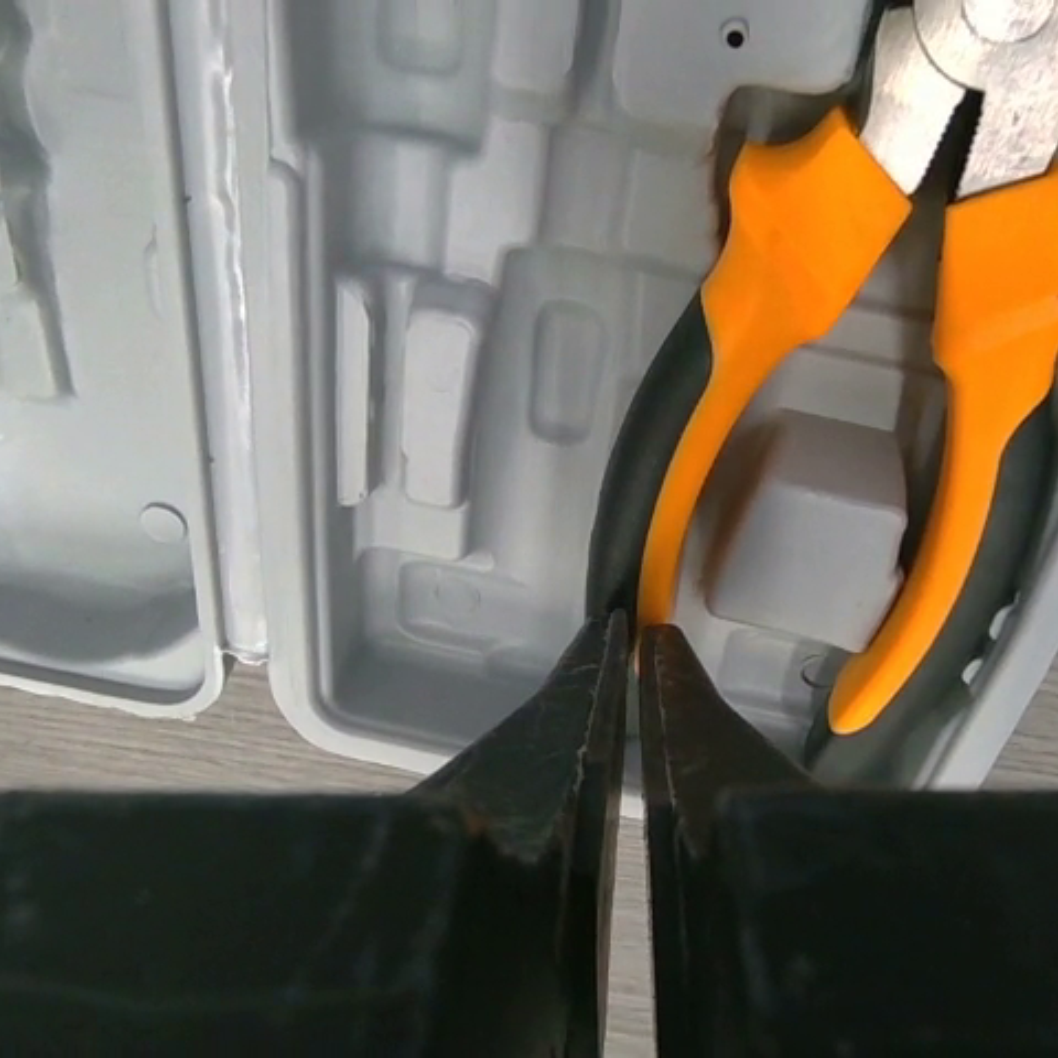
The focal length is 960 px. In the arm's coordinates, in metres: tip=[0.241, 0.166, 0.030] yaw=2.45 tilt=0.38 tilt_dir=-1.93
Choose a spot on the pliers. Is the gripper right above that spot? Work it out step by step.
Pliers: pixel (821, 188)
Where the gripper would land: (642, 588)
Error right in the image ≈ 0.022 m
Error up in the image ≈ 0.069 m
Image right, in the arm's axes = (cos(yaw), sin(yaw)) = (cos(2.45), sin(2.45)) = (-0.770, 0.638)
Image up, in the arm's axes = (-sin(yaw), cos(yaw)) = (-0.638, -0.770)
Move = error right × image right + error up × image up = 0.022 × (-0.770, 0.638) + 0.069 × (-0.638, -0.770) = (-0.061, -0.039) m
Goal = tip + move = (0.241, 0.166) + (-0.061, -0.039) = (0.180, 0.127) m
Length of the move = √((-0.061)² + (-0.039)²) = 0.072 m
Lined up (within 0.02 m)? 0.072 ≥ 0.02, so no
